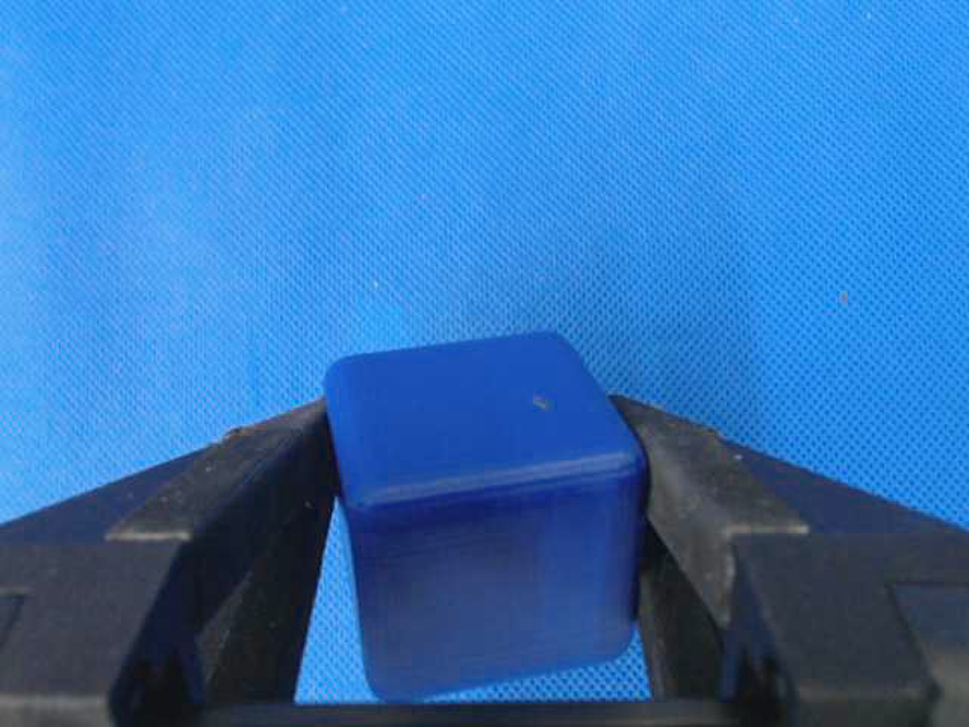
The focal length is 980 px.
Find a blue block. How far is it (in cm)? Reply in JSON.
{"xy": [485, 514], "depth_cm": 11.7}
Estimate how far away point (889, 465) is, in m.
0.196
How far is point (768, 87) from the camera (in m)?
0.210
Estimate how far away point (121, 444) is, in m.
0.210
